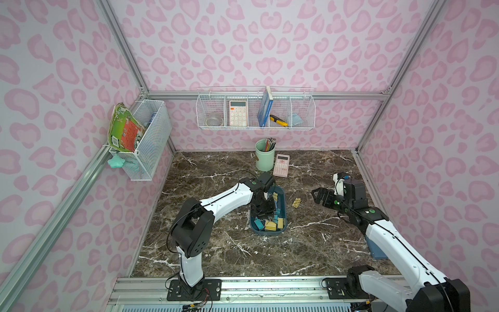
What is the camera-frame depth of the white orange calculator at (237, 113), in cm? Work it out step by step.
Actual span ≈ 12.8 cm
Opposite edges: (237, 100), (237, 126)
Span in pixels = 126 − 100 = 26 px
Focal length ≈ 190 px
Depth = focal length × actual span ÷ span in pixels = 190 × 12.8 ÷ 26 = 93.5 cm
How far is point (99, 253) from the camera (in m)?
0.70
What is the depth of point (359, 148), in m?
1.25
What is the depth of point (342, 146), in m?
1.27
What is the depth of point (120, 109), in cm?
71.2
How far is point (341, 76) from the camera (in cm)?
92.5
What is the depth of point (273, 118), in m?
1.00
